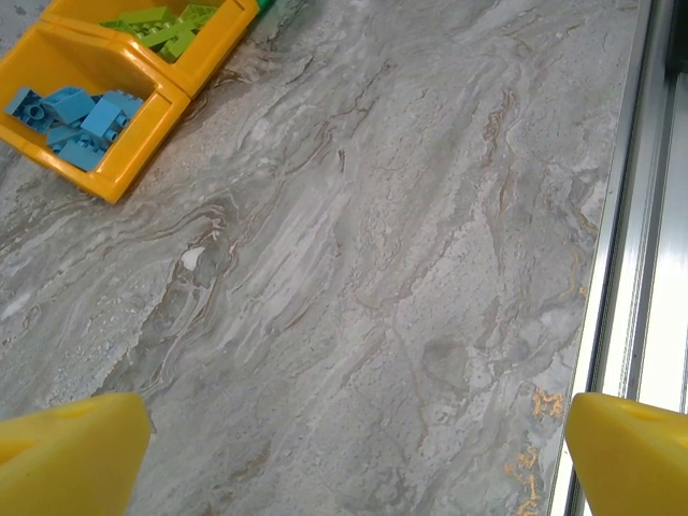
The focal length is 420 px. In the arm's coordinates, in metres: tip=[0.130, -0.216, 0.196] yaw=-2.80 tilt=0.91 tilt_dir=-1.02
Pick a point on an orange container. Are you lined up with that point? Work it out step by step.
Orange container: pixel (220, 34)
Spot straight below the gripper: (435, 441)
Offset right in the image ≈ -0.166 m
Offset up in the image ≈ 0.352 m
Image right, in the arm's axes = (cos(yaw), sin(yaw)) = (cos(-2.80), sin(-2.80)) = (-0.942, -0.335)
Image up, in the arm's axes = (-sin(yaw), cos(yaw)) = (0.335, -0.942)
Move = offset right × image right + offset up × image up = -0.166 × (-0.942, -0.335) + 0.352 × (0.335, -0.942) = (0.274, -0.276) m
Target = tip + move = (0.130, -0.216) + (0.274, -0.276) = (0.404, -0.492) m
Distance to move = √(0.274² + (-0.276)²) = 0.389 m
Lined up (within 0.02 m)? 0.389 ≥ 0.02, so no
